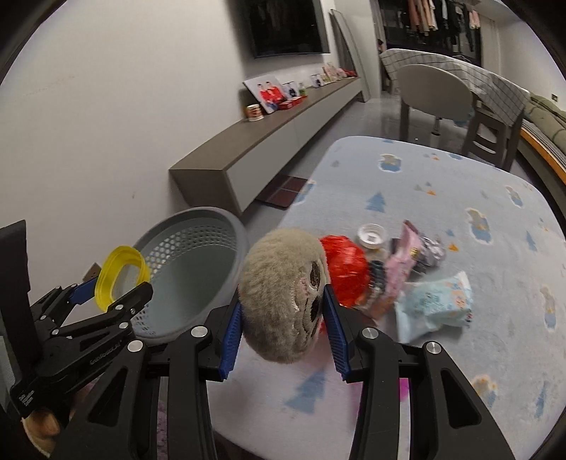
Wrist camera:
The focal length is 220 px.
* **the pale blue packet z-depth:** 17.9 centimetres
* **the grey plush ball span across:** 4.2 centimetres
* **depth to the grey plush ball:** 9.3 centimetres
